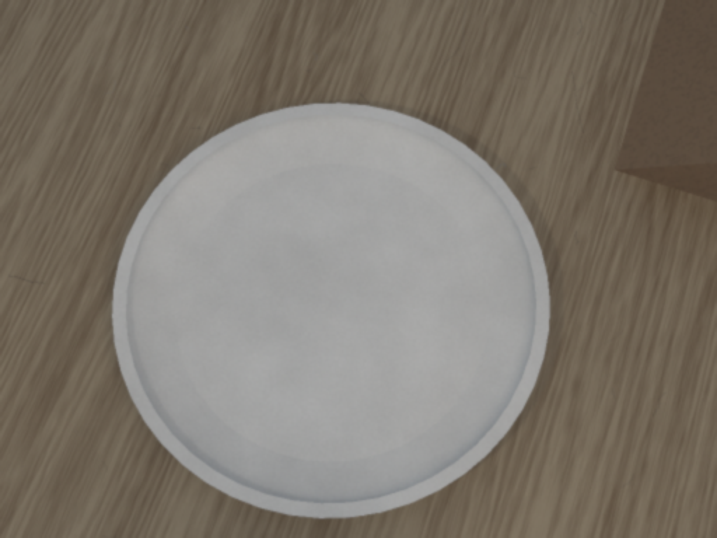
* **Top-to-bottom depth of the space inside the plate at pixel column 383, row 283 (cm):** 1.1
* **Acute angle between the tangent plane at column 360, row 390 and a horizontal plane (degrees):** 0
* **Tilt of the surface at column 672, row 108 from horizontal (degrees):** 41
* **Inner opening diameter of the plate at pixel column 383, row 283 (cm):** 14.9
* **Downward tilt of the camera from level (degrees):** 69
